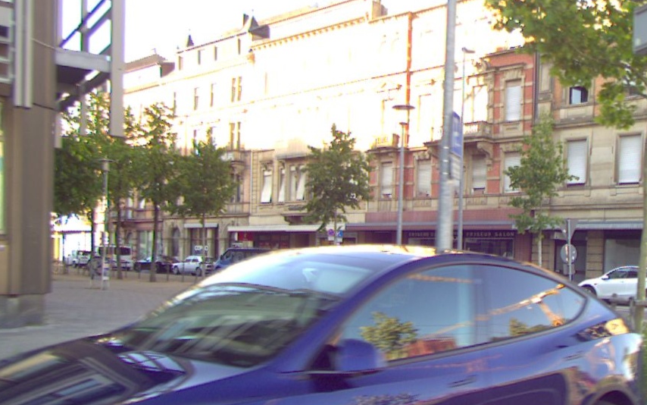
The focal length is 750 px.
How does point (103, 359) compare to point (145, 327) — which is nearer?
point (103, 359)

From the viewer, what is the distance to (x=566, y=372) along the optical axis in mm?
4235

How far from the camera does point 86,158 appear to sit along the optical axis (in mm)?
36442

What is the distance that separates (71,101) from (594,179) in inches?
1031

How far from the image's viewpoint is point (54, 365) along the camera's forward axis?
3.53 metres

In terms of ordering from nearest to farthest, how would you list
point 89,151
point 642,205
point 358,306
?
point 358,306, point 642,205, point 89,151

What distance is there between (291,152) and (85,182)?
654 inches

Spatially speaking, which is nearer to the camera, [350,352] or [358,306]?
[350,352]

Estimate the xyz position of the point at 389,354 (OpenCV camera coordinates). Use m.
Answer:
(0.30, 0.65, 3.29)

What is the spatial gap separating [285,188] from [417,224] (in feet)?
42.6

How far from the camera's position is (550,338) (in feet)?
14.0

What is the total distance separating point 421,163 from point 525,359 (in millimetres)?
40251

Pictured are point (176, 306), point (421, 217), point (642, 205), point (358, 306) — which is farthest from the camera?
point (421, 217)

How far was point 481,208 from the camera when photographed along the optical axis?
39751 millimetres

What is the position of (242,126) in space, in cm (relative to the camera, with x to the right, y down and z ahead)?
(-575, -521, 5662)

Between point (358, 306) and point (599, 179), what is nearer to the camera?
point (358, 306)

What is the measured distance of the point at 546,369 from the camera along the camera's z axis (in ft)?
13.7

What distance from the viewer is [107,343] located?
3787 mm

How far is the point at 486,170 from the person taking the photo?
40365 mm

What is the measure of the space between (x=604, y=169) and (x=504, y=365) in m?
33.4

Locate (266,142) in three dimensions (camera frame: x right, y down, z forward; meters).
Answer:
(-3.87, -4.00, 54.76)

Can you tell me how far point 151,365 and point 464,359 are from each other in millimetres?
1516

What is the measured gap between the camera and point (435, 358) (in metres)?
3.65
